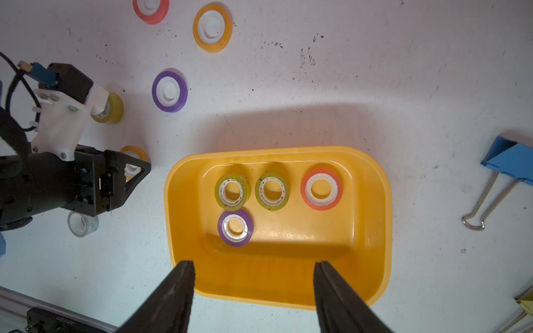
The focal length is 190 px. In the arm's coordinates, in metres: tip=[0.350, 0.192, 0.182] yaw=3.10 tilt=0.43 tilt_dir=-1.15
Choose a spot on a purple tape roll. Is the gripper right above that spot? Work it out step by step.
Purple tape roll: at (171, 103)
Going straight down, the gripper lands at: (284, 198)
Offset right in the image: about -0.168 m
Offset up in the image: about 0.120 m
Image right, in the arm's axes = (cos(yaw), sin(yaw)) = (cos(3.10), sin(3.10)) = (-0.999, 0.042)
Image up, in the arm's axes = (-sin(yaw), cos(yaw)) = (-0.042, -0.999)
Move = offset right * image right + offset up * image up = -0.168 * (-0.999, 0.042) + 0.120 * (-0.042, -0.999) = (0.163, -0.127) m
Target = tip + move = (0.350, 0.192) + (0.163, -0.127) = (0.513, 0.065) m
Length of the move = sqrt(0.163^2 + (-0.127)^2) = 0.207 m
Lined up (within 0.02 m)? 0.207 >= 0.02, so no
